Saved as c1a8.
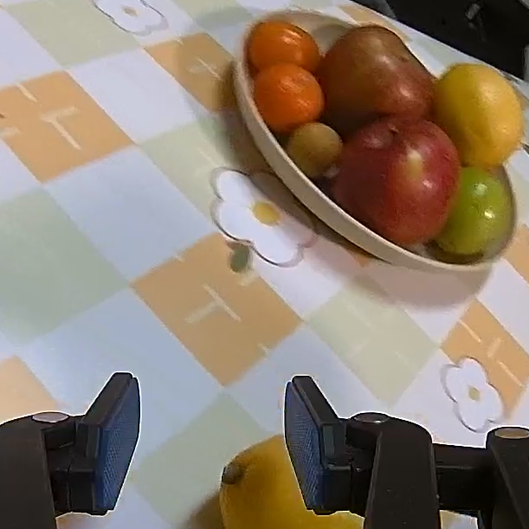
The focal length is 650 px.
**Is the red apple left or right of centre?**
right

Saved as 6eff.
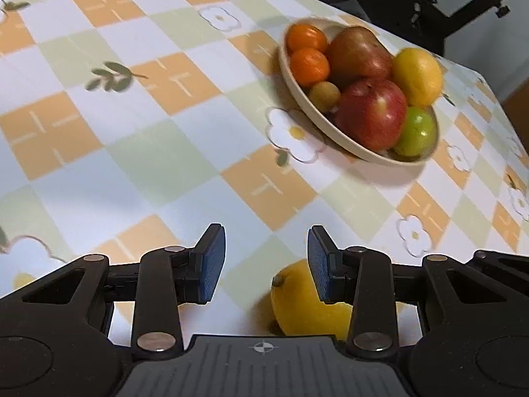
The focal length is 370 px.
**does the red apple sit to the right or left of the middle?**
right

